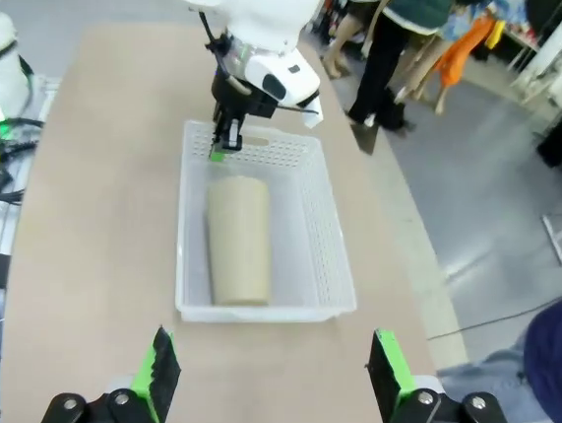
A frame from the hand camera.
Distance of the basket at (x=333, y=247) from the lens? Reply in plain English.
That's 468 millimeters.
Give me the depth of the point at (x=48, y=363). Reply in plain English.
324 millimeters.
How far from the point at (x=462, y=220) is the basket at (x=333, y=247)? Reply in plain English.
Estimated: 1881 millimeters.
How far off is the point at (x=133, y=38) from the point at (x=48, y=363)? Reply in plain English.
Around 664 millimeters.
In three-dimensional space, how far apart are the point at (x=397, y=165) and the point at (x=499, y=395)? Reply in plain English.
roughly 1637 millimeters
distance camera the point at (x=397, y=165)
Reply in plain English.
I'd estimate 2092 millimeters.
Is the point at (x=462, y=220) or is the point at (x=499, y=395) the farther one from the camera? Reply in plain English.
Farther: the point at (x=462, y=220)
